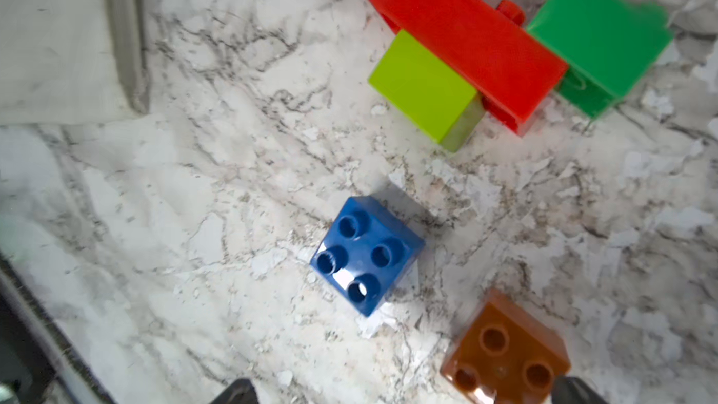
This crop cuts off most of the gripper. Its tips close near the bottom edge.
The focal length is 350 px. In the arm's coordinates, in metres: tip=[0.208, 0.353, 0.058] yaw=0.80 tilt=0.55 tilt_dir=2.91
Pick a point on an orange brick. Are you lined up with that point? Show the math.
Orange brick: pixel (505, 362)
Going straight down, the gripper lands at: (434, 338)
Gap right in the image ≈ 0.028 m
Gap up in the image ≈ 0.003 m
Image right, in the arm's axes = (cos(yaw), sin(yaw)) = (cos(0.80), sin(0.80)) = (0.697, 0.717)
Image up, in the arm's axes = (-sin(yaw), cos(yaw)) = (-0.717, 0.697)
Move = gap right × image right + gap up × image up = 0.028 × (0.697, 0.717) + 0.003 × (-0.717, 0.697) = (0.017, 0.022) m
Target = tip + move = (0.208, 0.353) + (0.017, 0.022) = (0.225, 0.375) m
Length of the move = √(0.017² + 0.022²) = 0.028 m
Lined up (within 0.02 m)? 0.028 ≥ 0.02, so no
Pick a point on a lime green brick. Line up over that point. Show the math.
Lime green brick: pixel (413, 79)
Going straight down, the gripper lands at: (434, 338)
Gap right in the image ≈ 0.000 m
Gap up in the image ≈ 0.088 m
Image right, in the arm's axes = (cos(yaw), sin(yaw)) = (cos(0.80), sin(0.80)) = (0.697, 0.717)
Image up, in the arm's axes = (-sin(yaw), cos(yaw)) = (-0.717, 0.697)
Move = gap right × image right + gap up × image up = 0.000 × (0.697, 0.717) + 0.088 × (-0.717, 0.697) = (-0.063, 0.061) m
Target = tip + move = (0.208, 0.353) + (-0.063, 0.061) = (0.145, 0.414) m
Length of the move = √((-0.063)² + 0.061²) = 0.088 m
Lined up to begin with (within 0.02 m)? 0.088 ≥ 0.02, so no
